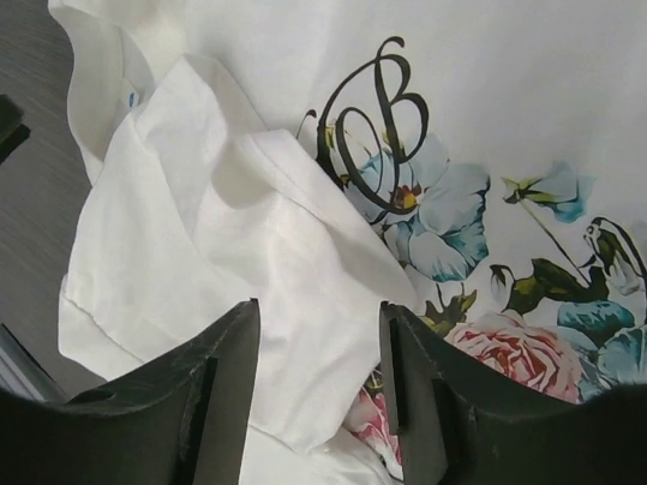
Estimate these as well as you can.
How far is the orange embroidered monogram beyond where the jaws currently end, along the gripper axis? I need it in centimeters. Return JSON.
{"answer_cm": null}

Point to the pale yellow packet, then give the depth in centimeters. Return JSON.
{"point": null, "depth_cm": null}

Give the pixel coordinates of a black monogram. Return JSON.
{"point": [390, 118]}

